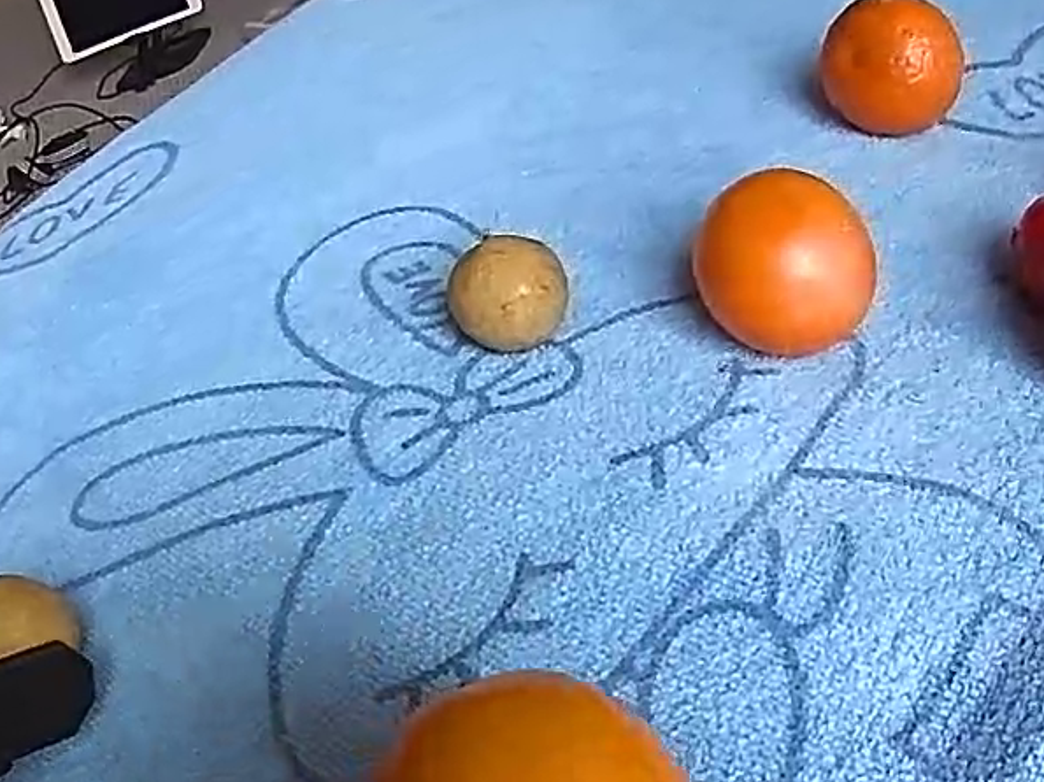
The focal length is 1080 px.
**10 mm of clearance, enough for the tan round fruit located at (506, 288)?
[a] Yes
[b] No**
[b]

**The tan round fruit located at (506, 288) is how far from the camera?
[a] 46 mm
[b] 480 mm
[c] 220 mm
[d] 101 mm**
[c]

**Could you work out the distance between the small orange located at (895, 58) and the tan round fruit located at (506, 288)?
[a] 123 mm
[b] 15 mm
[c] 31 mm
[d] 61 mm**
[a]

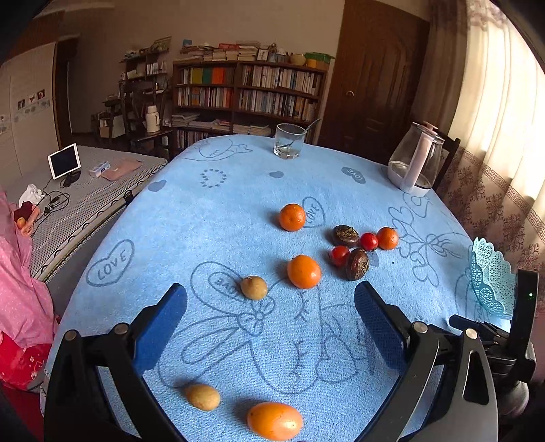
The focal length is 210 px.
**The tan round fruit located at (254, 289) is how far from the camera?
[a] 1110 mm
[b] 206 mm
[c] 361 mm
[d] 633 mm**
[b]

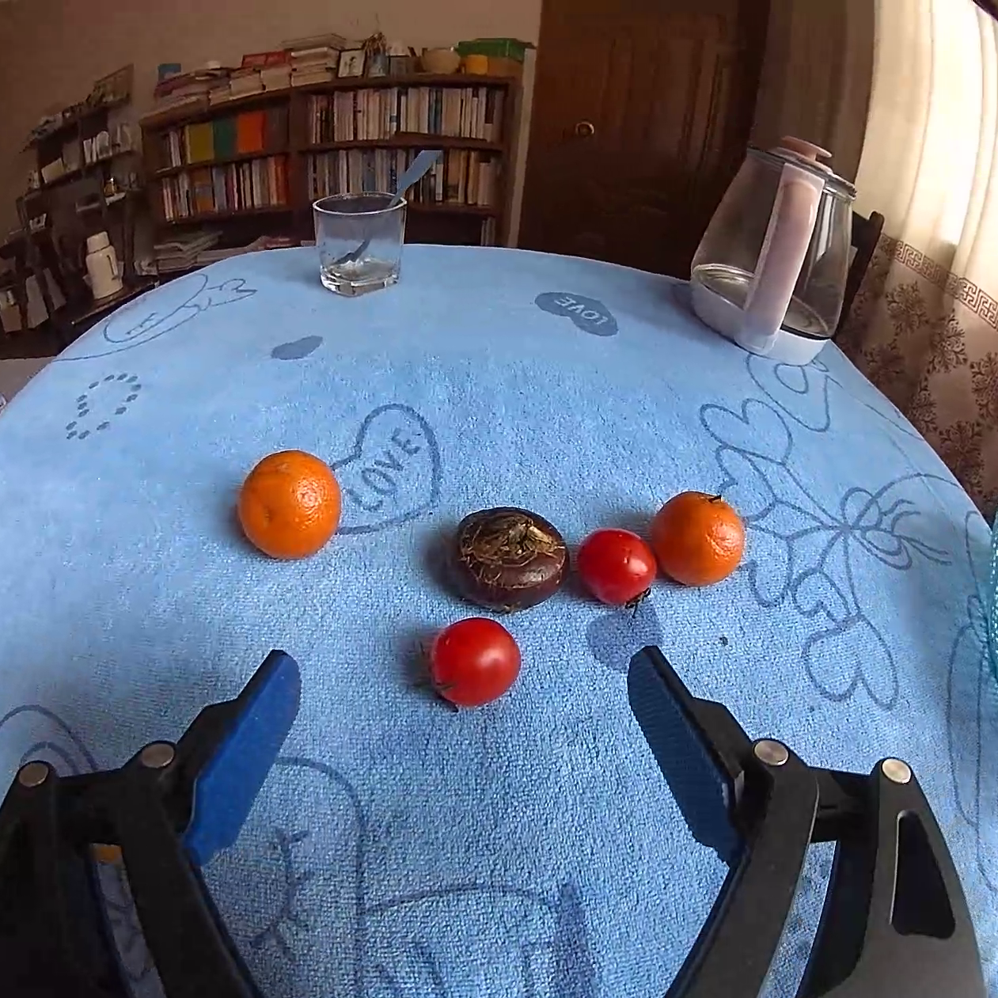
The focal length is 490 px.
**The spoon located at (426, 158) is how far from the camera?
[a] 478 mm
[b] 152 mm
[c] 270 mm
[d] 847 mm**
[c]

